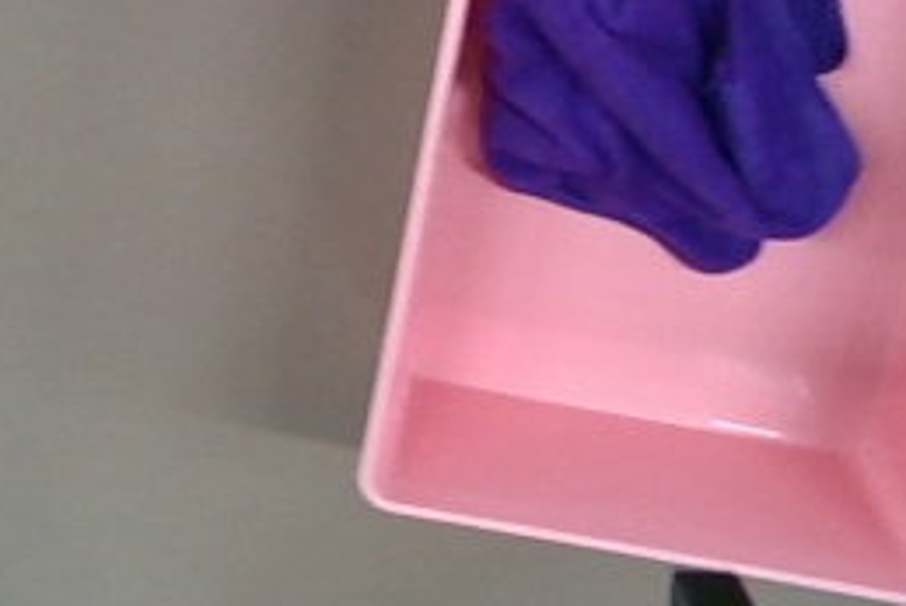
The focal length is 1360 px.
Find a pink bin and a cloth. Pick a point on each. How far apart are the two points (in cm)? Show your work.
Pink bin: at (648, 506), depth ≈ 56.2 cm
Cloth: at (683, 50), depth ≈ 55.0 cm
Offset in the image plane ≈ 18.9 cm
Depth offset = 56.2 - 55.0 = 1.2 cm
Straight-line distance = √(offset in the image plane² + depth offset²) = √(18.9² + 1.2²) = 18.9 cm
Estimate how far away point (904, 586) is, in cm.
53.9
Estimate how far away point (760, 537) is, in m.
0.554
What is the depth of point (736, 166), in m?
0.561
